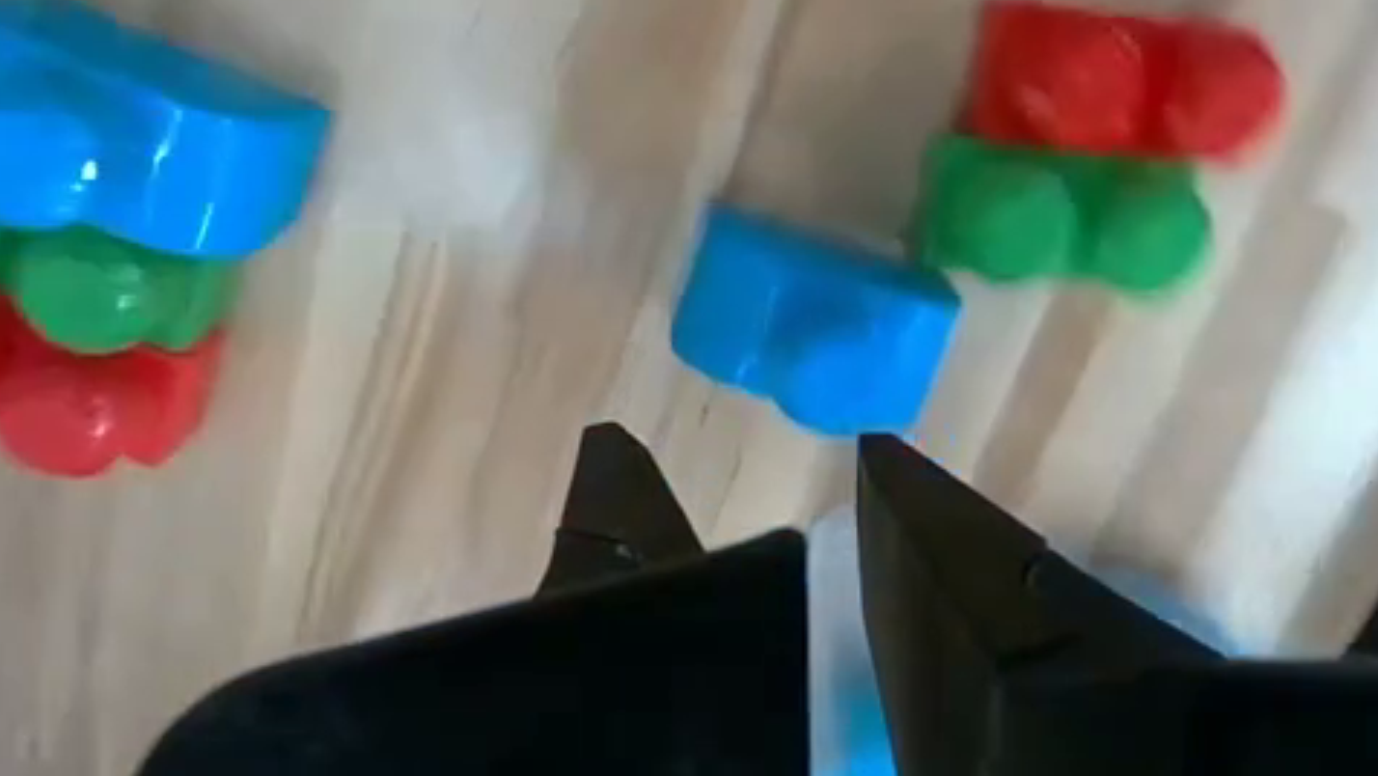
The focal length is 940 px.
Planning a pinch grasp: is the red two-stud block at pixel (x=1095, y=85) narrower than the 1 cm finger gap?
no
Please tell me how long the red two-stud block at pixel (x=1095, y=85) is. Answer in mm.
66 mm
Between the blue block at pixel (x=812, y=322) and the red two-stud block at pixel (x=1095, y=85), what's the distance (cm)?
7.7 cm
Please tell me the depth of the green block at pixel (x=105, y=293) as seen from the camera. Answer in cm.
18.8 cm
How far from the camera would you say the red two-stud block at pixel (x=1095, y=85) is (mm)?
194 mm
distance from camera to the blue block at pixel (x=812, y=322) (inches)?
8.0 in
